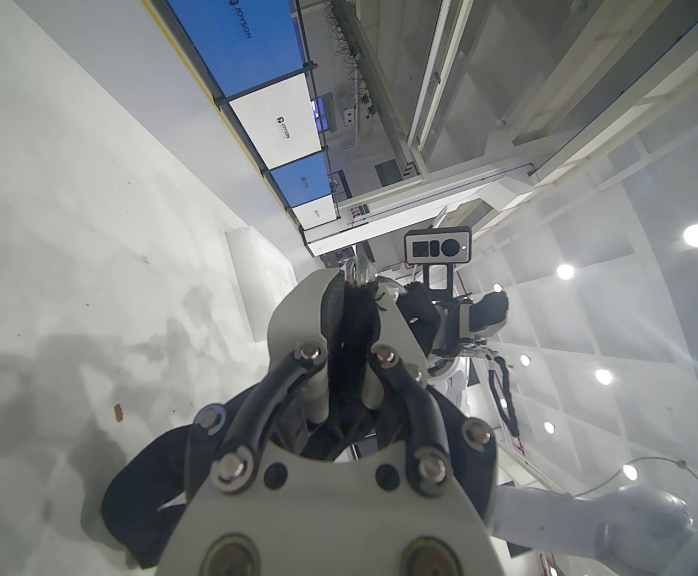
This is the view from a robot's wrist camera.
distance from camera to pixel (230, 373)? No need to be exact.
That's 32 cm.
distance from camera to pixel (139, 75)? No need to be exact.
That's 166 cm.
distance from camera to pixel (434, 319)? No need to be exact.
That's 19 cm.
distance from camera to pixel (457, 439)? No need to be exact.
That's 7 cm.
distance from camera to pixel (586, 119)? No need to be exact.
That's 334 cm.
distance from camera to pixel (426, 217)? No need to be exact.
That's 535 cm.
